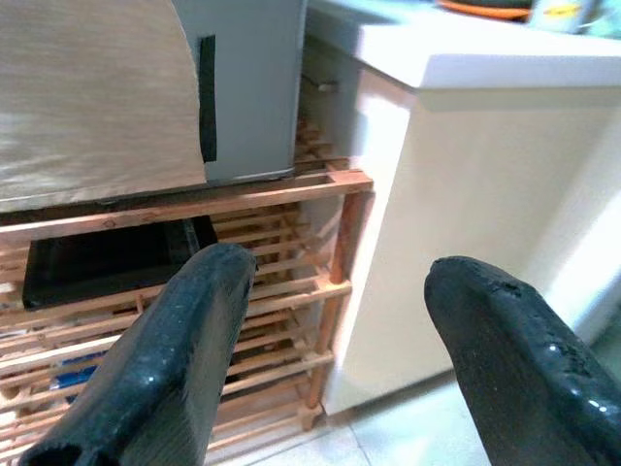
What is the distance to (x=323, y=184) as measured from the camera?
42.5 cm

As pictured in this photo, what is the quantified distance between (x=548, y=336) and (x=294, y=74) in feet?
1.100

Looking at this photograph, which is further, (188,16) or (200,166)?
(200,166)

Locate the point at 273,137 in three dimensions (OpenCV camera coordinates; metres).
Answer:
(-0.034, -0.088, 0.381)

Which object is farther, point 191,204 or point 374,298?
point 374,298

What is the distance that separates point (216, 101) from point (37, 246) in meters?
0.321

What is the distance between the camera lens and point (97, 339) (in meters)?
0.447

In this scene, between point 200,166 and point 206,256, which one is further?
point 200,166

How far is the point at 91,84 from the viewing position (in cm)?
27.2

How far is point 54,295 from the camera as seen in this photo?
44.3 centimetres

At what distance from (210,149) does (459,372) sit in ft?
1.001

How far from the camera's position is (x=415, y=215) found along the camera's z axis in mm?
469

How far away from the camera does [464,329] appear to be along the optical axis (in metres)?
0.084

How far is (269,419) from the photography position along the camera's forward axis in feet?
2.622

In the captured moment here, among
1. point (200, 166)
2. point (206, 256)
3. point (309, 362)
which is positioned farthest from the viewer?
point (309, 362)

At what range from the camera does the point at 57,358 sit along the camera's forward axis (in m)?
0.432

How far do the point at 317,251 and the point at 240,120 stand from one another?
0.276 meters

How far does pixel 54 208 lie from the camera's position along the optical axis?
33.1 cm

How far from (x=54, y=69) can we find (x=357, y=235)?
0.347 m

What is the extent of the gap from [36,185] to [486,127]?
422 millimetres

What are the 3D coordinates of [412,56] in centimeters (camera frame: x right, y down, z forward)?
(9.1, -15.0, 34.2)

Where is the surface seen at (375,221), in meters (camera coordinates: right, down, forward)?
(0.079, -0.007, 0.458)

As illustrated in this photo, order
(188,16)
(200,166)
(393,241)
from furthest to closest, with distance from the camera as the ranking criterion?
(393,241), (200,166), (188,16)
